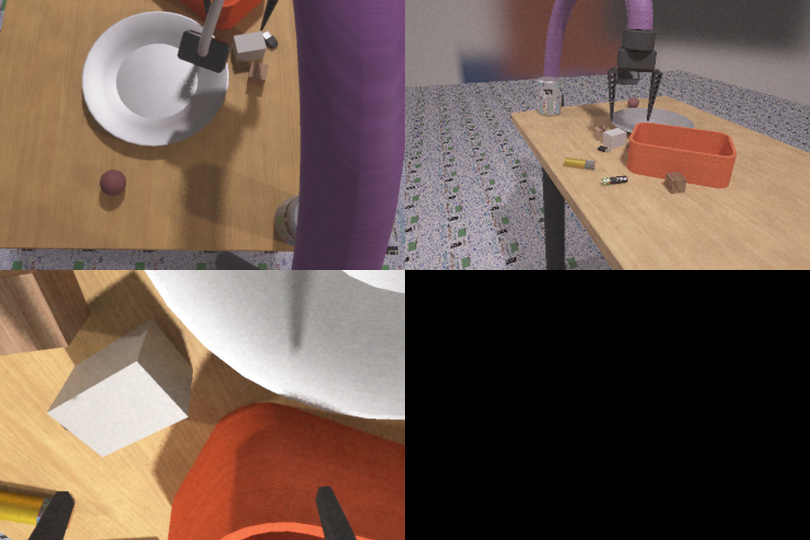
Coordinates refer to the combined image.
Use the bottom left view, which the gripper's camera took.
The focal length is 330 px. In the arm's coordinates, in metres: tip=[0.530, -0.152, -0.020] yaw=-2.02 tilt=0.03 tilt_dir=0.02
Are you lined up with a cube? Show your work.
Cube: pixel (27, 302)
Spot straight below the gripper: (201, 380)
Gap right in the picture ≈ -0.057 m
Gap up in the picture ≈ 0.056 m
Picture right, in the arm's axes = (cos(yaw), sin(yaw)) = (cos(-2.02), sin(-2.02)) = (-0.434, -0.901)
Picture up, in the arm's axes = (-sin(yaw), cos(yaw)) = (0.901, -0.434)
Move = gap right × picture right + gap up × picture up = -0.057 × (-0.434, -0.901) + 0.056 × (0.901, -0.434) = (0.075, 0.027) m
Target = tip + move = (0.530, -0.152) + (0.075, 0.027) = (0.605, -0.125) m
Length of the move = √(0.075² + 0.027²) = 0.080 m
Lined up (within 0.02 m)? 0.080 ≥ 0.02, so no
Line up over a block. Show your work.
Block: pixel (125, 391)
Spot straight below the gripper: (201, 380)
Gap right in the picture ≈ -0.028 m
Gap up in the picture ≈ 0.021 m, ignoring height (the point only appears below the landing spot because of the viewpoint)
Picture right, in the arm's axes = (cos(yaw), sin(yaw)) = (cos(-2.02), sin(-2.02)) = (-0.434, -0.901)
Picture up, in the arm's axes = (-sin(yaw), cos(yaw)) = (0.901, -0.434)
Move = gap right × picture right + gap up × picture up = -0.028 × (-0.434, -0.901) + 0.021 × (0.901, -0.434) = (0.031, 0.016) m
Target = tip + move = (0.530, -0.152) + (0.031, 0.016) = (0.561, -0.136) m
Length of the move = √(0.031² + 0.016²) = 0.035 m
Lined up before moving (within 0.02 m)? 0.035 ≥ 0.02, so no
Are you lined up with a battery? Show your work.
Battery: pixel (7, 505)
Spot straight below the gripper: (201, 380)
Gap right in the picture ≈ -0.133 m
Gap up in the picture ≈ -0.092 m
Picture right, in the arm's axes = (cos(yaw), sin(yaw)) = (cos(-2.02), sin(-2.02)) = (-0.434, -0.901)
Picture up, in the arm's axes = (-sin(yaw), cos(yaw)) = (0.901, -0.434)
Move = gap right × picture right + gap up × picture up = -0.133 × (-0.434, -0.901) + (-0.092) × (0.901, -0.434) = (-0.025, 0.160) m
Target = tip + move = (0.530, -0.152) + (-0.025, 0.160) = (0.505, 0.008) m
Length of the move = √((-0.025)² + 0.160²) = 0.162 m
Lined up (within 0.02 m)? 0.162 ≥ 0.02, so no
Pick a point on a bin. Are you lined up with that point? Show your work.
Bin: pixel (382, 507)
Spot straight below the gripper: (201, 380)
Gap right in the picture ≈ 0.082 m
Gap up in the picture ≈ -0.034 m
Picture right, in the arm's axes = (cos(yaw), sin(yaw)) = (cos(-2.02), sin(-2.02)) = (-0.434, -0.901)
Picture up, in the arm's axes = (-sin(yaw), cos(yaw)) = (0.901, -0.434)
Move = gap right × picture right + gap up × picture up = 0.082 × (-0.434, -0.901) + (-0.034) × (0.901, -0.434) = (-0.066, -0.059) m
Target = tip + move = (0.530, -0.152) + (-0.066, -0.059) = (0.464, -0.211) m
Length of the move = √((-0.066)² + (-0.059)²) = 0.089 m
Lined up (within 0.02 m)? 0.089 ≥ 0.02, so no
